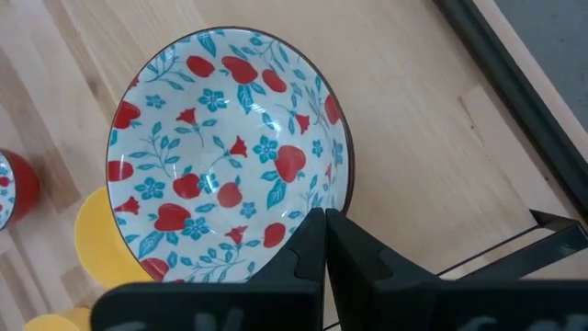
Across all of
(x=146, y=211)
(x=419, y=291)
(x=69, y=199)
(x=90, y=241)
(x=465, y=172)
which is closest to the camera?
(x=419, y=291)

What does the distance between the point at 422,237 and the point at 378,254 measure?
12.7cm

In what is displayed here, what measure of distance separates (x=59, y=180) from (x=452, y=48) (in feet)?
1.692

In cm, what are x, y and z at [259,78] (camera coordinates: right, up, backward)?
(-1.7, 4.3, -14.3)

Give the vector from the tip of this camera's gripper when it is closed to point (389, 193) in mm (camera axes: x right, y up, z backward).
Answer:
(48, 2, -75)

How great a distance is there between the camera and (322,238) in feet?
0.263

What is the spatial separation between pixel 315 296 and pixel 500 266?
147mm

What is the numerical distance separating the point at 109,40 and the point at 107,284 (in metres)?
0.272

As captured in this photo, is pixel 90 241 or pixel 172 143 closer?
pixel 172 143

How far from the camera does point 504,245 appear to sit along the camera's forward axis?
6.59 inches

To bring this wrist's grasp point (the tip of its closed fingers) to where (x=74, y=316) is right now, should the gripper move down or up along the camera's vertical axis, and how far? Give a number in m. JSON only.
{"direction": "down", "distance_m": 0.167}

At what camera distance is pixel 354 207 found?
188 millimetres

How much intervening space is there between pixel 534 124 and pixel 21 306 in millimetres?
674

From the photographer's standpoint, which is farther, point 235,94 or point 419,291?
point 235,94

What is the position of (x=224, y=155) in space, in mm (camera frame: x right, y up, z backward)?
(-39, 6, -164)

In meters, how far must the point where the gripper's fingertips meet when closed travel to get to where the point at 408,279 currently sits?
0.052

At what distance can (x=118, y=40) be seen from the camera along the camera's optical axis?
0.217m

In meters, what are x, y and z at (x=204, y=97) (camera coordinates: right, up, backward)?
(-0.046, 0.036, -0.152)

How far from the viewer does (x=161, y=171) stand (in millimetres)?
154

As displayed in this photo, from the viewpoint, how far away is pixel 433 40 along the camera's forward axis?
30.8 cm

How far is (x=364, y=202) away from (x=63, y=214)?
0.422 metres

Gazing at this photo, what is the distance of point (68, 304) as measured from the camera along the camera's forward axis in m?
0.404

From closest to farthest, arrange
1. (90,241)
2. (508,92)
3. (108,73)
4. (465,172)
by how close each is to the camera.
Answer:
(465,172) < (108,73) < (508,92) < (90,241)

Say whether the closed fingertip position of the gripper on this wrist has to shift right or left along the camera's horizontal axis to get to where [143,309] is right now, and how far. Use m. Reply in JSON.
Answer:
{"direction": "left", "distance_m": 0.029}

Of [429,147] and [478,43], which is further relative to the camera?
[478,43]

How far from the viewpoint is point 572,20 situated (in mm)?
1003

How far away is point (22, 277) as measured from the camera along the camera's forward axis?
16.41 inches
